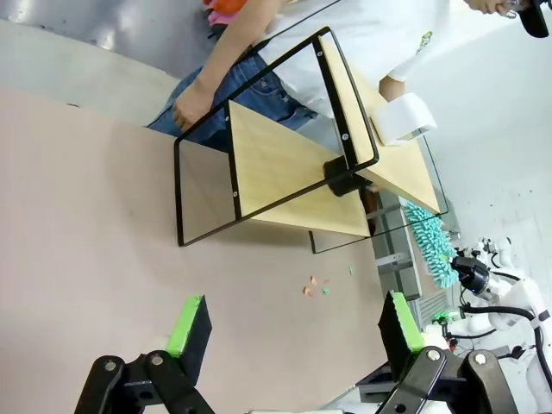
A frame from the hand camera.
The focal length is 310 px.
Q1. Find the distance between the shelf seen at 285,163 and the camera.
(A) 35 in
(B) 21 in
(C) 57 in
A1. (B) 21 in

Q2. Quick check: how far is the shelf seen at 285,163 from the spot at 153,134?
(A) 10 in
(B) 19 in
(C) 5 in
A2. (A) 10 in

Q3. is the spot at 153,134 behind the spot at 302,366 depth-wise
(A) Yes
(B) No
A3. (B) No

